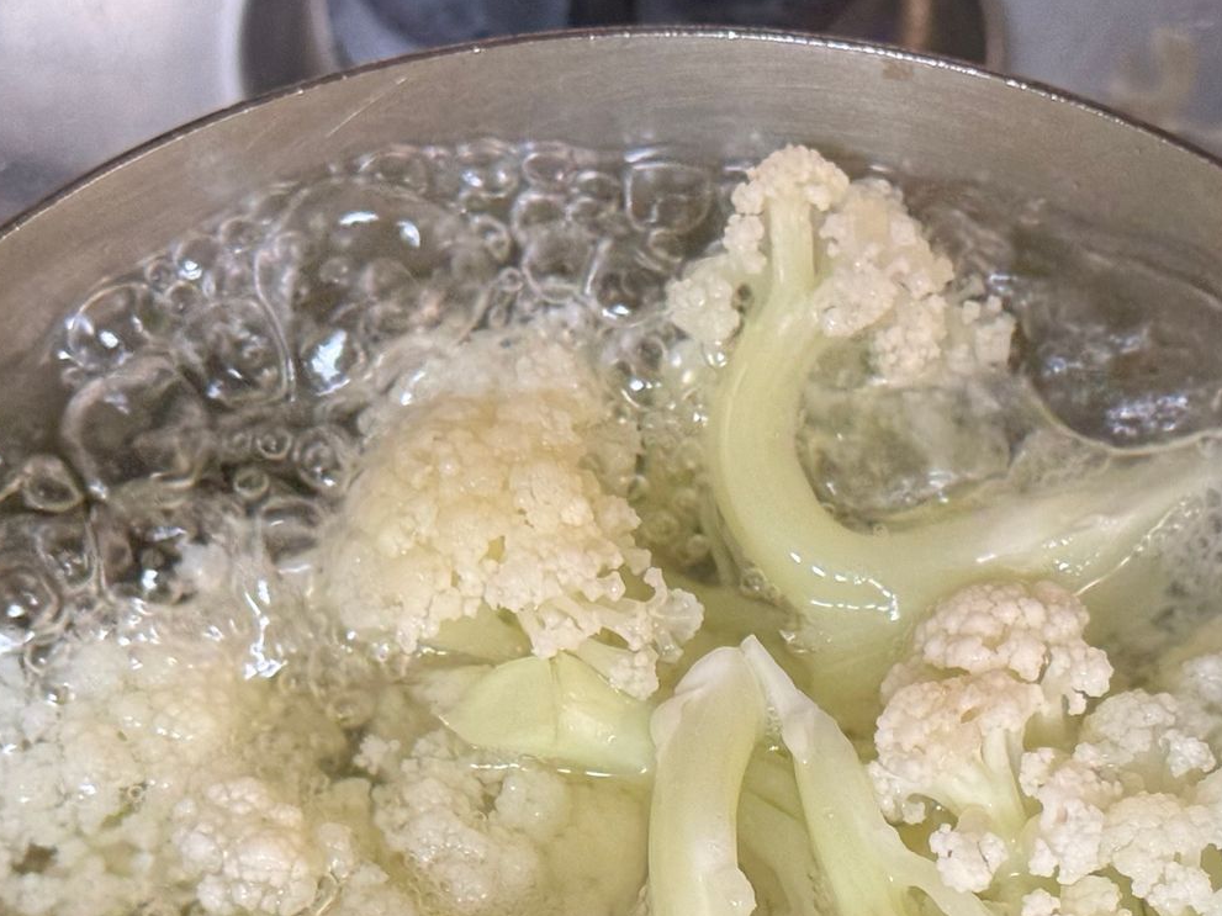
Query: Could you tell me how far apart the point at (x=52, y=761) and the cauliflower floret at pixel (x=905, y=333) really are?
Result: 9.1 cm.
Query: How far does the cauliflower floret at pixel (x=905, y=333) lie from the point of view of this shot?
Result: 28.0 cm.
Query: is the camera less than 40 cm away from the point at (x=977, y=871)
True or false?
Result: True.
